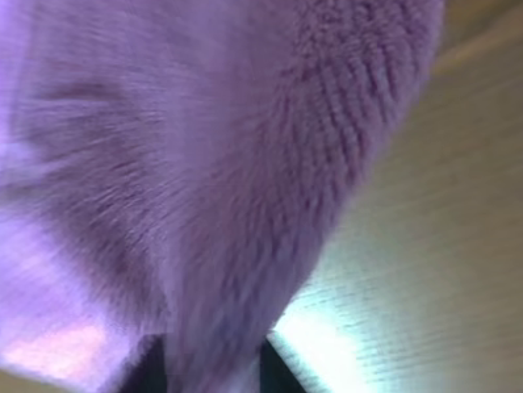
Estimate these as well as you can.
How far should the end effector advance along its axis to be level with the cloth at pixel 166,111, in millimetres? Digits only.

125

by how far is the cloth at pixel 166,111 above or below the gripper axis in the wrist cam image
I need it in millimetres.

31 up

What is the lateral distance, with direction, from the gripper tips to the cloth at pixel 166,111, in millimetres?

19 left

